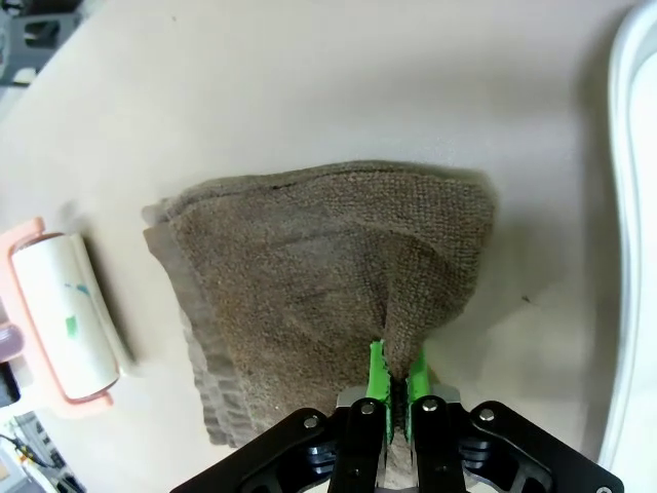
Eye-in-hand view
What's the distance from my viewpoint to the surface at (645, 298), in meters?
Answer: about 0.089 meters
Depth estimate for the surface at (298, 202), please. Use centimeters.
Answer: about 14.1 centimeters
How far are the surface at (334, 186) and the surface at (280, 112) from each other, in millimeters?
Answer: about 39 millimeters
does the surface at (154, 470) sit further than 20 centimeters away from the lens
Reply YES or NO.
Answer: YES
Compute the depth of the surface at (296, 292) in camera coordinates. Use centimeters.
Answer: about 15.1 centimeters
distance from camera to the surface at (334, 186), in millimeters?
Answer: about 134 millimeters
